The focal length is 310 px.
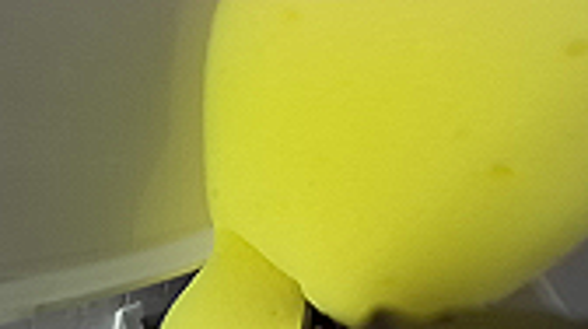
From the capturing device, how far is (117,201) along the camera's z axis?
0.494 ft

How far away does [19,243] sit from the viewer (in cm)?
13.7

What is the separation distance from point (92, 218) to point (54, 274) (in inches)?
1.28

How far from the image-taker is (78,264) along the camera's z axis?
15.1 centimetres

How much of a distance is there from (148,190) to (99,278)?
0.163 feet

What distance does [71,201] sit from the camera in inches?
5.57

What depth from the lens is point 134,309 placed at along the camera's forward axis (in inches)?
25.79

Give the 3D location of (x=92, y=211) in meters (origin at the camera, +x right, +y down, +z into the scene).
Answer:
(-0.093, 0.022, 0.147)

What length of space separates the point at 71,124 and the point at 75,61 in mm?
27

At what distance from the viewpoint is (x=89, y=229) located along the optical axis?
148 mm

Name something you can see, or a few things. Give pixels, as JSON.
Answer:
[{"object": "sponge", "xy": [393, 148]}]

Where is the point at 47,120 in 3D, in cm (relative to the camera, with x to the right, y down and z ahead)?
(-10.1, -2.0, 12.8)

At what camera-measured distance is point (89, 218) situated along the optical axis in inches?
5.79

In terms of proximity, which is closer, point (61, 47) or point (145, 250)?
point (61, 47)

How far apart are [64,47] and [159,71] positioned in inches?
1.42

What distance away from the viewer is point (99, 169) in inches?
5.63
